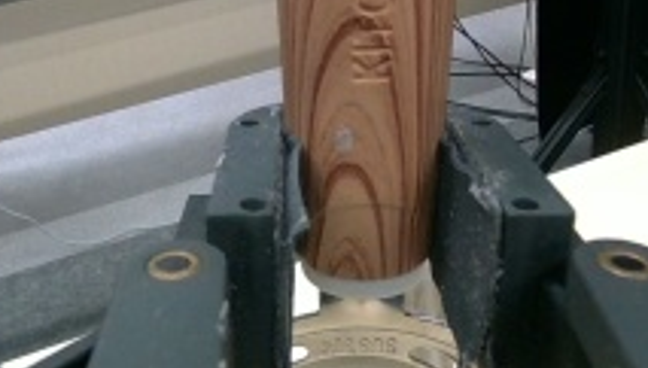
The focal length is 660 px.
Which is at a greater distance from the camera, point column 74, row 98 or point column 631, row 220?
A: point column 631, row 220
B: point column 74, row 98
B
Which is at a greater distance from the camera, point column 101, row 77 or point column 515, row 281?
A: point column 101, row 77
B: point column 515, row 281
A
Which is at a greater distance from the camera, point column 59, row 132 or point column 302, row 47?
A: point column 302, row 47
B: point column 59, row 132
B
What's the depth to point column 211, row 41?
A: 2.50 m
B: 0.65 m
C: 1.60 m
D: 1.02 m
C
